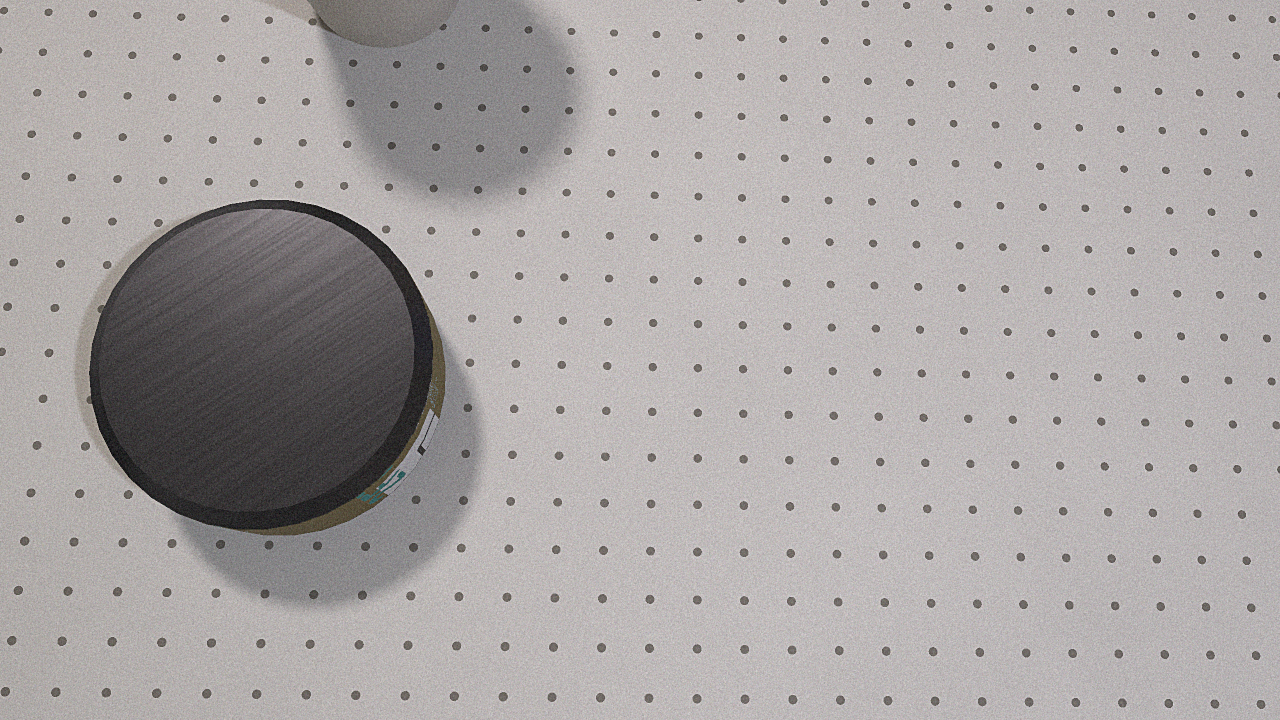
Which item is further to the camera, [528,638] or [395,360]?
[528,638]

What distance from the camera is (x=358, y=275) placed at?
282 mm

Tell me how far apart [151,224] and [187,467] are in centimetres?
8.6

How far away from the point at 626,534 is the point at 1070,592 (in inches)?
4.89

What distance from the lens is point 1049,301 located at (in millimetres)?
326

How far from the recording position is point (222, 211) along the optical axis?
0.28 m

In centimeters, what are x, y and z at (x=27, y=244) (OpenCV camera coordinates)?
(-17.3, -3.3, 31.5)

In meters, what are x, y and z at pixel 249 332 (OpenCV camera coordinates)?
(-0.097, -0.007, 0.277)

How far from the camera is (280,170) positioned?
323 mm

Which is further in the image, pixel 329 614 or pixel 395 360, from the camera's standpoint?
pixel 329 614

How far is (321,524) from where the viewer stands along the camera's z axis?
287mm

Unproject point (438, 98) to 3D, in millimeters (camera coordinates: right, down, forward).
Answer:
(-60, -78, 330)

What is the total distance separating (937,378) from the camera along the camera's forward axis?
0.32 meters

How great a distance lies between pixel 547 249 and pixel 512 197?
1.9 cm

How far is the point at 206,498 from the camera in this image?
10.56 inches

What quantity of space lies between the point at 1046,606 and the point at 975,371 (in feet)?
0.22

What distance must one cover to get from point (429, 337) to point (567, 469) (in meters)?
0.06

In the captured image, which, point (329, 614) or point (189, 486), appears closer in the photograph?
point (189, 486)

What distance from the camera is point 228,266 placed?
11.05 inches

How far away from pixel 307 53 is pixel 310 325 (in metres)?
0.10

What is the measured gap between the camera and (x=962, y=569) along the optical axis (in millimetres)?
308
